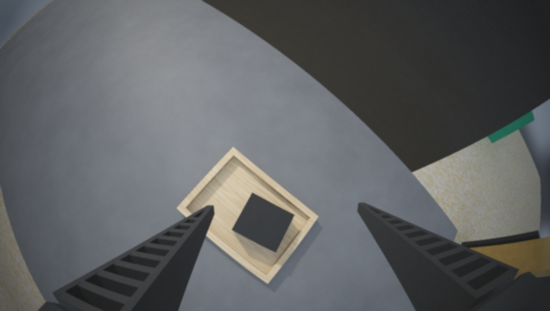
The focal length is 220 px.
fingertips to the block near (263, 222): 8.8 cm
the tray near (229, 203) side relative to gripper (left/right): left
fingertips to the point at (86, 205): 26.3 cm
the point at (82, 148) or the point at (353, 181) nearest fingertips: the point at (353, 181)
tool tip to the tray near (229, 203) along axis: 10.0 cm
